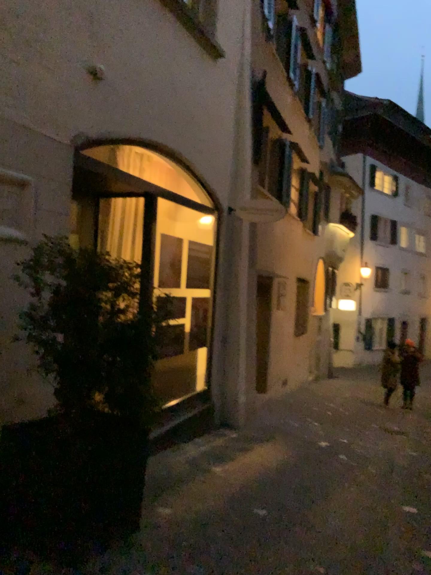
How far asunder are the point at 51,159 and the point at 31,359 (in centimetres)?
125

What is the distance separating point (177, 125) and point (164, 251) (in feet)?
3.96

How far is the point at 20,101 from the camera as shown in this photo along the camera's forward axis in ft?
9.08

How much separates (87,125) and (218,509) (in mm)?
2781

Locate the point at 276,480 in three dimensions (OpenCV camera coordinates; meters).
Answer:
(0.52, 1.68, 4.03)

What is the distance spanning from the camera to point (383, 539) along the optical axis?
318 centimetres

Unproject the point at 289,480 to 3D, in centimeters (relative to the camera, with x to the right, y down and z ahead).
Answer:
(64, 170, 409)

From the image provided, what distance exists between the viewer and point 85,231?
442cm

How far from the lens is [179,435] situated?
16.2 ft

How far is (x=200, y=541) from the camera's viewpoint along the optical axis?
2.78m

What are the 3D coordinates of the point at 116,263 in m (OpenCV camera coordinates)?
(-0.57, -0.11, 2.78)

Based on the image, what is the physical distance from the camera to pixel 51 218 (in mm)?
3053

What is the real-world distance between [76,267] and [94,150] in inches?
52.6

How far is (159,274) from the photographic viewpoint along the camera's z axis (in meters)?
4.68

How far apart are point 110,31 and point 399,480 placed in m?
4.63

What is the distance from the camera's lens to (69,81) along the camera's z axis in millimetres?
3137

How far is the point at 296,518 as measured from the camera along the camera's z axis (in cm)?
330
